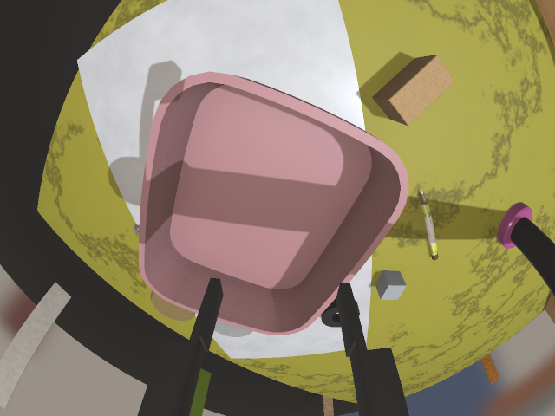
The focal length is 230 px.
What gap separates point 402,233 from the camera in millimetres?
299

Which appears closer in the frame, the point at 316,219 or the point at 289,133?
the point at 289,133

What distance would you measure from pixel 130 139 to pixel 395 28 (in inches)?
13.26

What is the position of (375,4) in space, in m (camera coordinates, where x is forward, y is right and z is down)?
(0.166, 0.104, -0.214)

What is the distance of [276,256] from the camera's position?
320 millimetres

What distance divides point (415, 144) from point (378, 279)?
0.22 metres

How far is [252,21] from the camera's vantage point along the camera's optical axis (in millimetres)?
184

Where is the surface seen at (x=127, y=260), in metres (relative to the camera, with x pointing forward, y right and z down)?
(0.354, -0.270, 0.094)

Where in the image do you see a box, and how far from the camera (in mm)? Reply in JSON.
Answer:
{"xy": [414, 89], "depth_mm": 169}

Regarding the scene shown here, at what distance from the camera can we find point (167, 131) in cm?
18.0

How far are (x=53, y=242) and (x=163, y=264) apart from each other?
200.4cm

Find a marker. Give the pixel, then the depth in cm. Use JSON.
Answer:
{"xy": [429, 226], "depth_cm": 27.9}

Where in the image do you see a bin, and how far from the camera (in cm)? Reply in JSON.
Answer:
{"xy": [260, 202], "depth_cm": 28.0}

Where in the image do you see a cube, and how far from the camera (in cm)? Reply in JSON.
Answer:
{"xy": [390, 285], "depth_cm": 30.5}

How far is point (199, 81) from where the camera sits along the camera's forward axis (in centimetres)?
14.5

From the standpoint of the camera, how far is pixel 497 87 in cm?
18.5

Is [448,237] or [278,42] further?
[448,237]

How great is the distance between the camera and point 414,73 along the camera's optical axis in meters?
0.17

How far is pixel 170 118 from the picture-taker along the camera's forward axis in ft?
0.57

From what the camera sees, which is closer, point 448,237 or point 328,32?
point 328,32

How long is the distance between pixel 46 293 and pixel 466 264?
3.02 m
